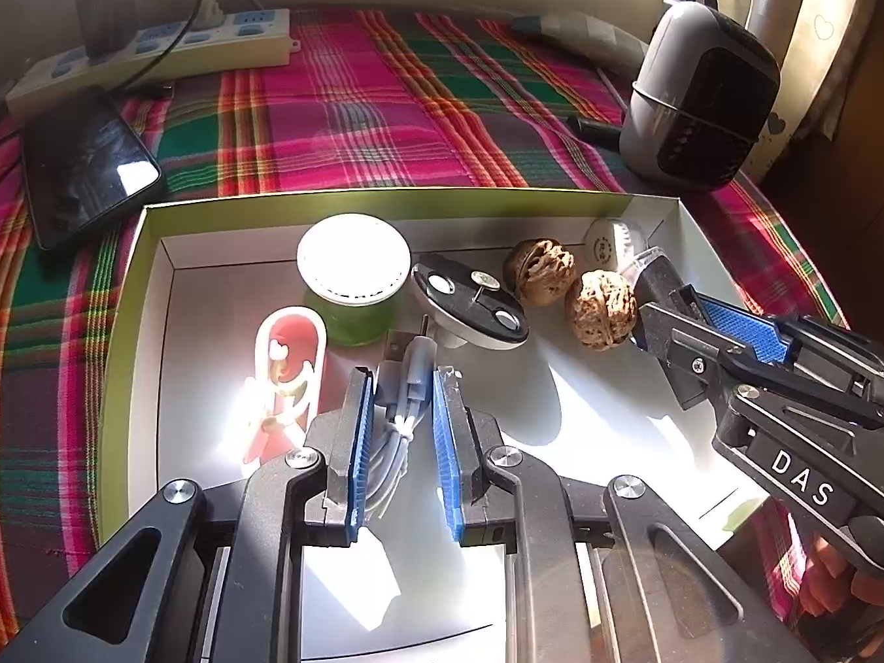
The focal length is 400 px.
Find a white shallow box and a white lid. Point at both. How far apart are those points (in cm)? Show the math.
White shallow box: at (140, 329), depth ≈ 11.0 cm
White lid: at (353, 277), depth ≈ 11.8 cm
Offset across the image ≈ 7.2 cm
Depth offset = 11.8 − 11.0 = 0.8 cm
Total distance = √(offset across the image² + depth offset²) = √(7.2² + 0.8²) = 7.2 cm
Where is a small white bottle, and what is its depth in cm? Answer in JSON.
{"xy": [611, 241], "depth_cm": 15.9}
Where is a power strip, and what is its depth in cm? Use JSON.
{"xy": [216, 54], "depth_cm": 23.7}
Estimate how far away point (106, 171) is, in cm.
16.4
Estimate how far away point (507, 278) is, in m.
0.155
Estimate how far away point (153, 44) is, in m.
0.225
